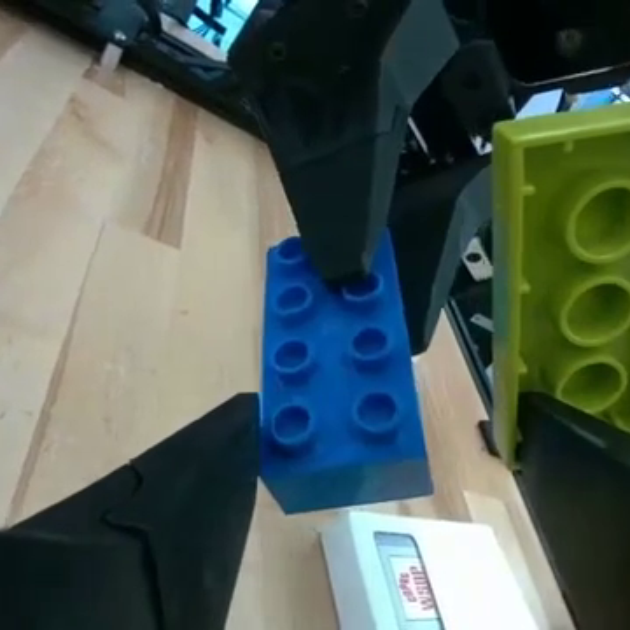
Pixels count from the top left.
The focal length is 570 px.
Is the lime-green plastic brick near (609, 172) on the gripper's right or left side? right
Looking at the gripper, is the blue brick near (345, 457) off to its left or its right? left
